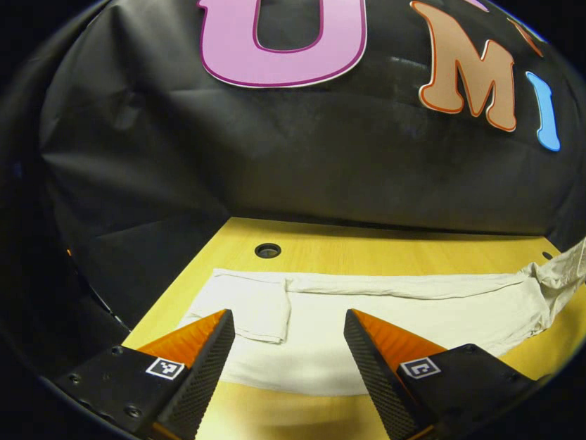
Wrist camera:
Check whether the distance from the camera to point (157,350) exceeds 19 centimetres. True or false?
false
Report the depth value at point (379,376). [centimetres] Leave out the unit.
6.8
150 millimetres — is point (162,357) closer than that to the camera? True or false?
true
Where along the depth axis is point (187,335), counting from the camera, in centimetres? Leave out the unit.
9.6
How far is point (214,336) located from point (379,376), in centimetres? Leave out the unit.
8.4
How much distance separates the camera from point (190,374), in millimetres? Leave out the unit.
63
